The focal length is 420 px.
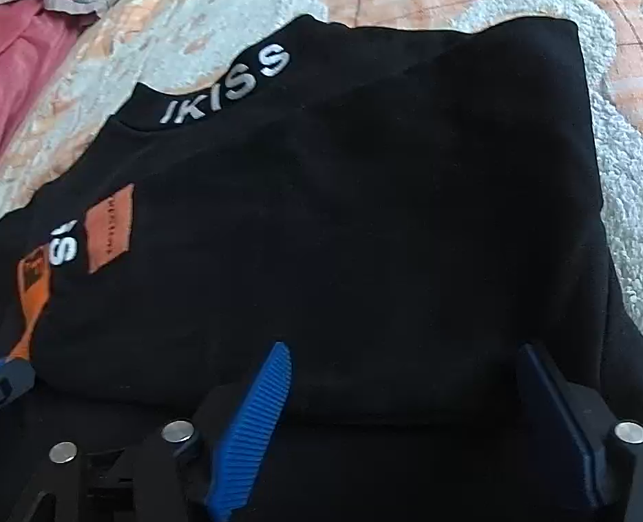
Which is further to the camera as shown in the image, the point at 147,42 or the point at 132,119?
the point at 147,42

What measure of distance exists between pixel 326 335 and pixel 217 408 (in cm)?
5.9

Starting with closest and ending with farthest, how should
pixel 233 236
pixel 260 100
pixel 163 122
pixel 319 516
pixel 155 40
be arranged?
pixel 319 516, pixel 233 236, pixel 260 100, pixel 163 122, pixel 155 40

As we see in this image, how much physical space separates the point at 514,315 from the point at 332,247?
7.1cm

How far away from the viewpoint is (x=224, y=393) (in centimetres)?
9.7

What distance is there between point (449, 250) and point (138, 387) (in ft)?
0.46

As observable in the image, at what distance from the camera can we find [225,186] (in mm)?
198

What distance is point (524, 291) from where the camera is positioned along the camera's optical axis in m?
0.12

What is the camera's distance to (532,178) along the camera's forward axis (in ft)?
0.41

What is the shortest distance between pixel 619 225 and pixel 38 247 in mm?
328

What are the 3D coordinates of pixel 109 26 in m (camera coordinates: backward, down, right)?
(-0.454, -0.301, -0.302)

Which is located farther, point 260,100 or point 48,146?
point 48,146

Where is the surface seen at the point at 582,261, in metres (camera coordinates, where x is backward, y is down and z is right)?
(-0.107, 0.001, 0.075)

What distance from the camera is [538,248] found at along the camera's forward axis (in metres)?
0.12

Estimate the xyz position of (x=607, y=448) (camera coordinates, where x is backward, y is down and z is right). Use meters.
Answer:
(-0.062, 0.037, 0.052)

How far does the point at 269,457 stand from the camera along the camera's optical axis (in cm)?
13.5

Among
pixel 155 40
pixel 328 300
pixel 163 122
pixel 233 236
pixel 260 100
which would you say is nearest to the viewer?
pixel 328 300

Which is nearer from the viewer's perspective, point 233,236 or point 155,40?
point 233,236

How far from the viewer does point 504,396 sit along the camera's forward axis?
0.353 feet

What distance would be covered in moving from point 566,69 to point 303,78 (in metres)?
0.13

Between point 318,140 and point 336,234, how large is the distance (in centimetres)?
5.0

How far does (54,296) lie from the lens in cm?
22.0

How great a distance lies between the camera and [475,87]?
0.15 m
